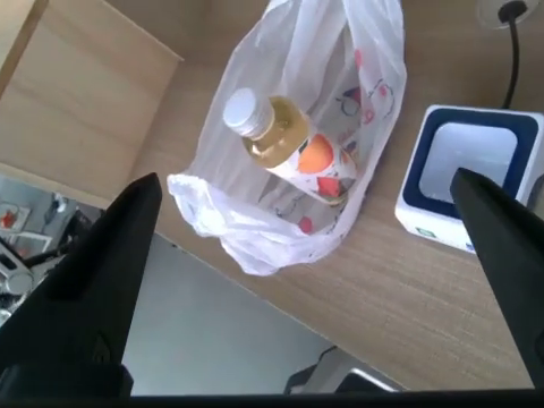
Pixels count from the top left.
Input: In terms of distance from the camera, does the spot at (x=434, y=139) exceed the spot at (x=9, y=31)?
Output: No
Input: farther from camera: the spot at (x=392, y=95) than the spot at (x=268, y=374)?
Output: No
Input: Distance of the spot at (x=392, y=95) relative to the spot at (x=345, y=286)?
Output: 22.1 cm
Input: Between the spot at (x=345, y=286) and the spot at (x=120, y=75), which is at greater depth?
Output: The spot at (x=120, y=75)
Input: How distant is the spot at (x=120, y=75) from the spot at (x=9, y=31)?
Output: 19.1 cm
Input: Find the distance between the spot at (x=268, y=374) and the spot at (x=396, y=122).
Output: 109.3 cm
